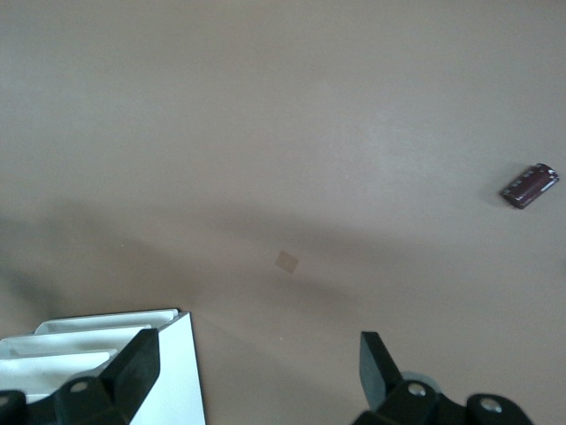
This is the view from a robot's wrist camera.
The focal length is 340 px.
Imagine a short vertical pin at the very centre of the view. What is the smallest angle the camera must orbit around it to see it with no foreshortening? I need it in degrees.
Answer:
about 76 deg
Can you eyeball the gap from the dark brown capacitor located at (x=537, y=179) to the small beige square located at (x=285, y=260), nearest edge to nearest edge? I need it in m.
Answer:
about 0.269 m
